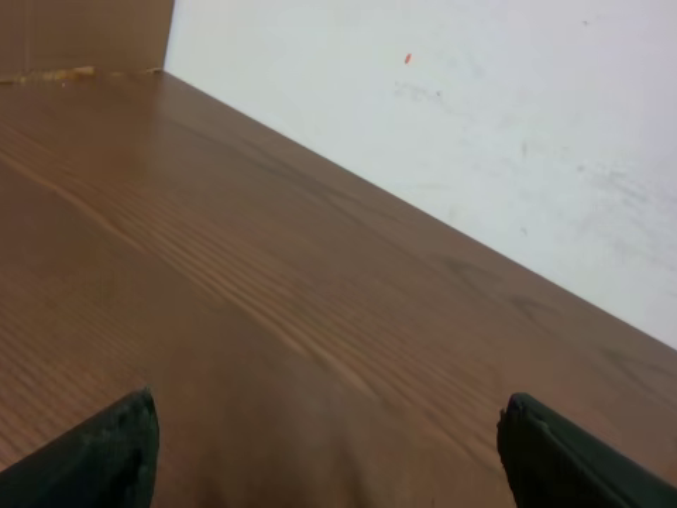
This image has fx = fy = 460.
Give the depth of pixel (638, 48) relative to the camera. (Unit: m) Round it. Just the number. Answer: 0.47
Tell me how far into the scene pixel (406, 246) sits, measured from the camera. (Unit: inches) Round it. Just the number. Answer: 21
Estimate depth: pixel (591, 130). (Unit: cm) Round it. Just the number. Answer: 52
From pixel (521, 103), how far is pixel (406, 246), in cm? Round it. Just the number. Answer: 21
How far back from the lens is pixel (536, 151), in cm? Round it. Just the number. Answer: 54
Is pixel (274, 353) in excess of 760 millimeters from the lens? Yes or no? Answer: no
